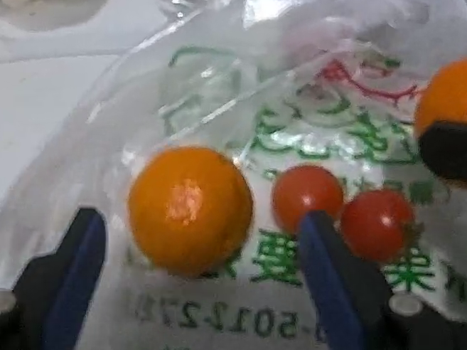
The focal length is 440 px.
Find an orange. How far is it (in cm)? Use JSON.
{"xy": [192, 202], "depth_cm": 13.3}
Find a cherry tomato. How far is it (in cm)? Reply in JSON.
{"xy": [306, 189], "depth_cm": 15.3}
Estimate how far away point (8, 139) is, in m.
0.217
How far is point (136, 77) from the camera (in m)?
0.176
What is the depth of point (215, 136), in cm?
18.5
